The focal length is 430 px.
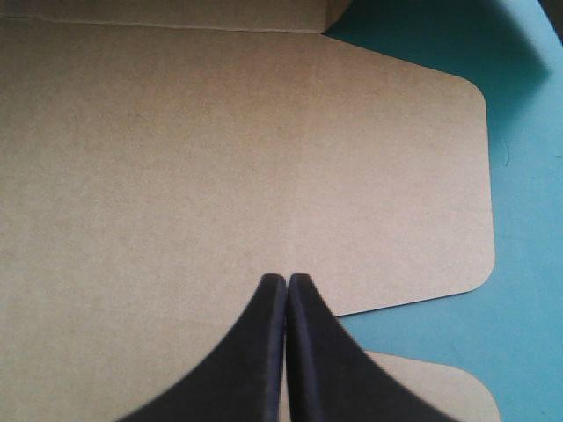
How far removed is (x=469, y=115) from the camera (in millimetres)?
239

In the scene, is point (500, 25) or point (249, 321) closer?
point (249, 321)

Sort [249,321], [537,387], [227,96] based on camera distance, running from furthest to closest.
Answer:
[227,96] → [537,387] → [249,321]

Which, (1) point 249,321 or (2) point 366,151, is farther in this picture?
(2) point 366,151

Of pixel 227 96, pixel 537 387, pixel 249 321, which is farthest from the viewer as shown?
pixel 227 96

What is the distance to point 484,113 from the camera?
0.784 feet

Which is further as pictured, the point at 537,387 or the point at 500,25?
the point at 500,25

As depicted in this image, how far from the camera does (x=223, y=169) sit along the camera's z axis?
238mm

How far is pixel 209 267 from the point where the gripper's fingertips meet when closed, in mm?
102

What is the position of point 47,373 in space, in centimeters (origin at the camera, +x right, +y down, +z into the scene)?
(-10.9, 8.6, 20.5)

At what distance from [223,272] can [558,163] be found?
17.9 cm

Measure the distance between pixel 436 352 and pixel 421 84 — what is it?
144 millimetres

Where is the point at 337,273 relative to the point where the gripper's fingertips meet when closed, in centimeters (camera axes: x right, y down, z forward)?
(2.6, 0.8, 8.8)

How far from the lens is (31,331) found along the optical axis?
8.40 inches

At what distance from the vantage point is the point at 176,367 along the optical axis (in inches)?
7.92

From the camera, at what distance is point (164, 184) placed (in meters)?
0.237

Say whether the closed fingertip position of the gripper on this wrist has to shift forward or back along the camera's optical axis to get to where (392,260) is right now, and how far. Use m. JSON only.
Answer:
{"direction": "forward", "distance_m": 0.089}

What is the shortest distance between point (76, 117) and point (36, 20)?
88mm

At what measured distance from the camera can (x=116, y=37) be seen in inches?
11.11

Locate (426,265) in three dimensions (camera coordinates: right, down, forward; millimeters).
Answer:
(70, 36, 209)

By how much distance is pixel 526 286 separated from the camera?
0.202 m

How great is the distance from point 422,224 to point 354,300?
0.168 ft

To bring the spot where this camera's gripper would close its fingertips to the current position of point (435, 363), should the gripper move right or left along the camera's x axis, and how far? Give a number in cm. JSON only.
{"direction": "right", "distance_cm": 6.6}

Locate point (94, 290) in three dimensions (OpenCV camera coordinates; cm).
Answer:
(-9.3, 5.0, 21.8)

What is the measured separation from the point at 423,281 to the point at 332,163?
0.247 feet

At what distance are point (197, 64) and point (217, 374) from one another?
0.748 ft

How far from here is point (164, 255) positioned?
0.222 meters
